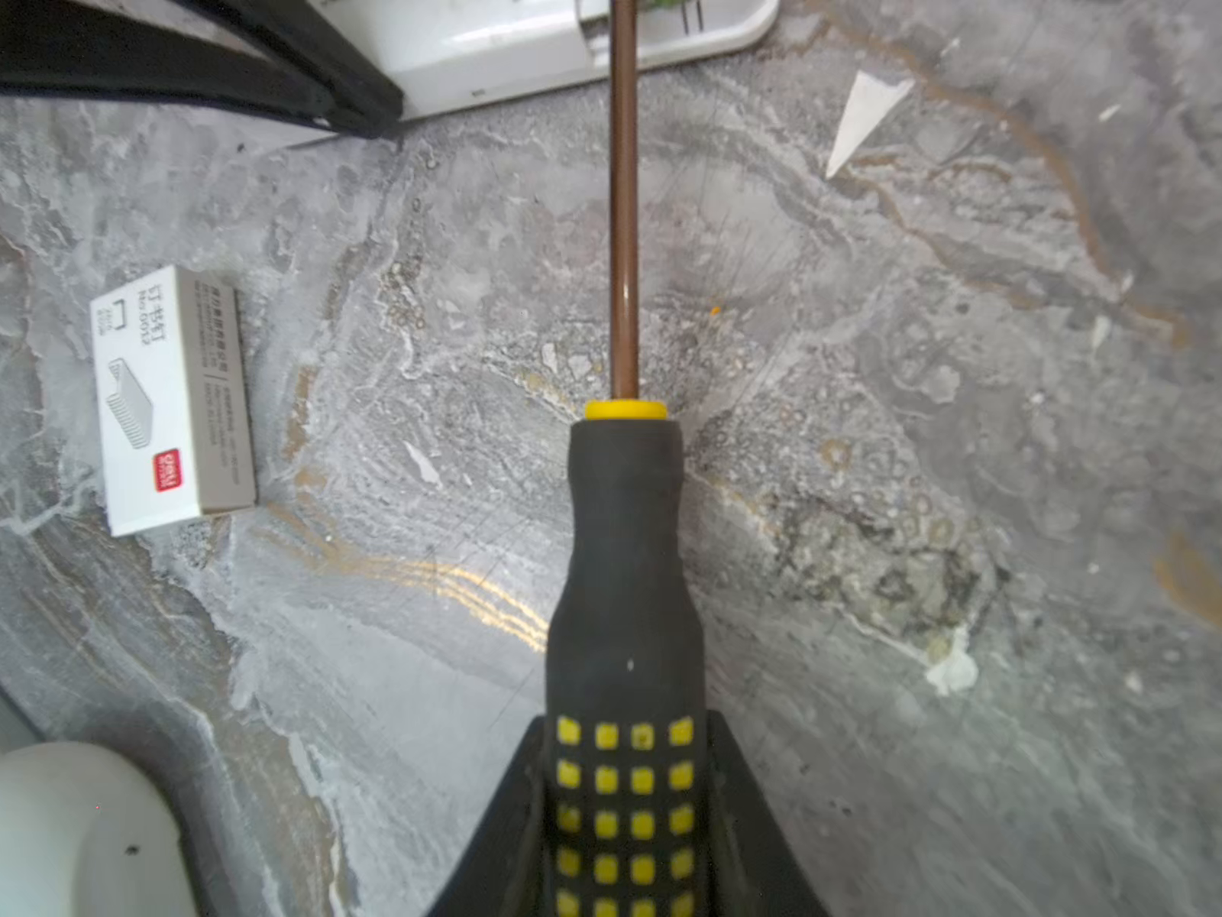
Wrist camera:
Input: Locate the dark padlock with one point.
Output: I can't find the dark padlock in this picture.
